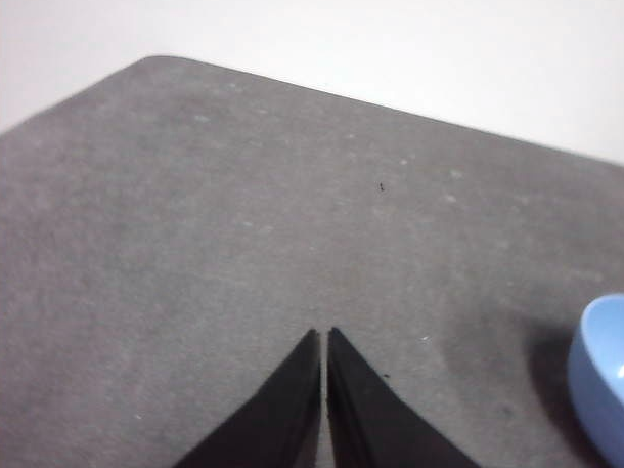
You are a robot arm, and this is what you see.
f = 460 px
Question: what is distance of point column 34, row 395 to the camera
Answer: About 21.9 cm

Question: Say which is nearer to the lens: point column 522, row 112 or point column 45, row 438.
Answer: Point column 45, row 438

Question: How far are point column 522, row 112 and point column 25, row 418 from each other?
Answer: About 67.8 cm

